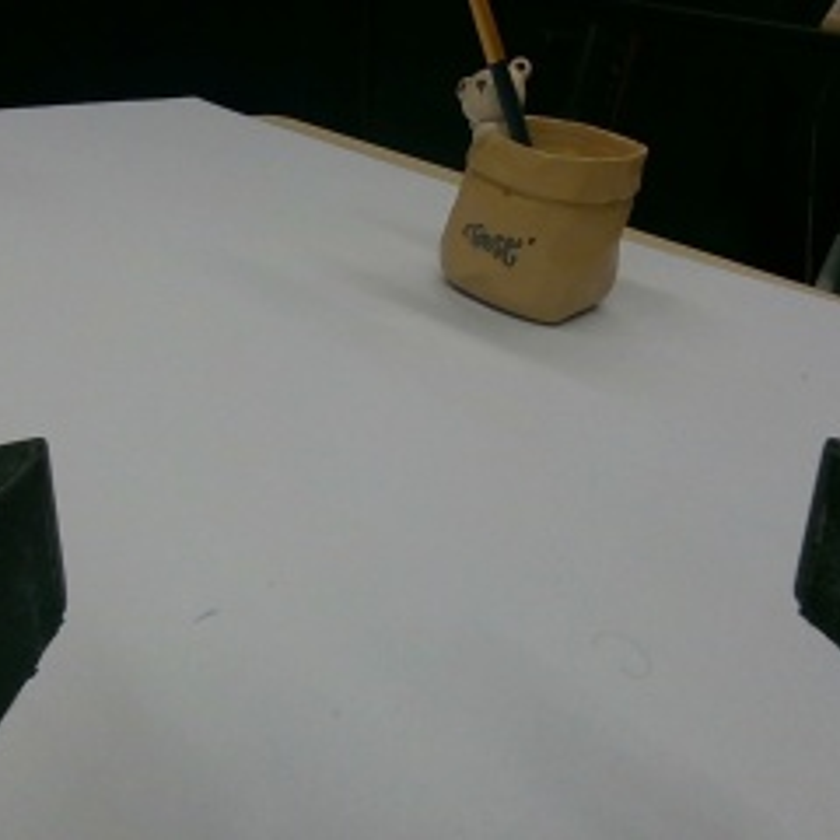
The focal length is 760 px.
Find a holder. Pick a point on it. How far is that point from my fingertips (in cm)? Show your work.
Where the fingertips would meet: pixel (422, 463), depth ≈ 11.2 cm
Holder: pixel (544, 215), depth ≈ 32.6 cm
Forward = object depth - fingertip depth = 32.6 - 11.2 = 21.4 cm
Right of the fingertips ≈ 6.9 cm
Down from the fingertips ≈ -9.4 cm
Total distance = √(forward² + right² + down²) = √(21.4² + 6.9² + (-9.4)²) = 24.4 cm
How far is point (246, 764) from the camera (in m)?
0.16
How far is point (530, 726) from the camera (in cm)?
17.1
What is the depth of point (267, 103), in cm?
162.9
